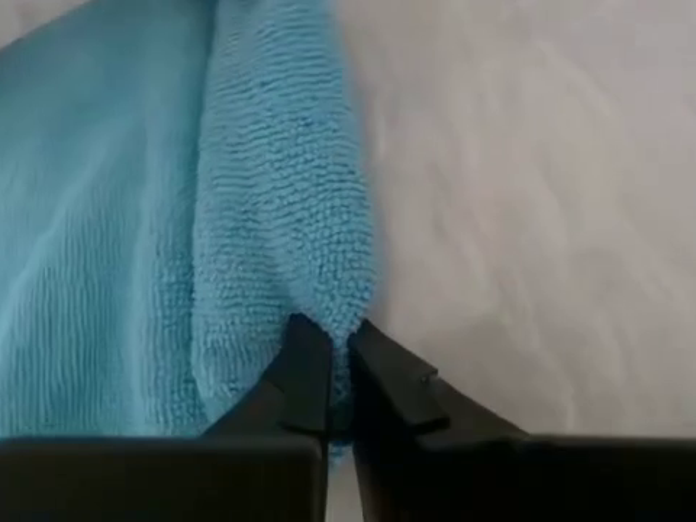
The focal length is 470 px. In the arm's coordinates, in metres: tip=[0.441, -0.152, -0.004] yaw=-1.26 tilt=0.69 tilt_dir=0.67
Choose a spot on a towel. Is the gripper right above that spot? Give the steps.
Towel: at (94, 210)
Going straight down, the gripper lands at: (334, 346)
Gap right in the image: about -0.065 m
Gap up in the image: about 0.039 m
Image right, in the arm's axes = (cos(yaw), sin(yaw)) = (cos(-1.26), sin(-1.26)) = (0.306, -0.952)
Image up, in the arm's axes = (-sin(yaw), cos(yaw)) = (0.952, 0.306)
Move = gap right * image right + gap up * image up = -0.065 * (0.306, -0.952) + 0.039 * (0.952, 0.306) = (0.017, 0.074) m
New position = tip + move = (0.441, -0.152) + (0.017, 0.074) = (0.458, -0.078) m
Length of the move = sqrt(0.017^2 + 0.074^2) = 0.076 m
Lined up (within 0.02 m)? 0.076 >= 0.02, so no
